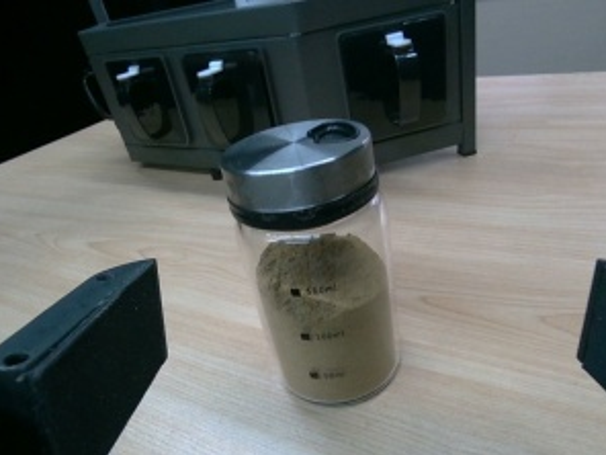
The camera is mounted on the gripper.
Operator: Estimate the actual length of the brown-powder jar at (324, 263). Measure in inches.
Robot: Probably 4.4 inches.
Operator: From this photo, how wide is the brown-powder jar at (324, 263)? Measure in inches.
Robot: About 2.0 inches across.
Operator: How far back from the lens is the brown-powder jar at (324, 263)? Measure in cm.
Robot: I'd estimate 15.2 centimetres.
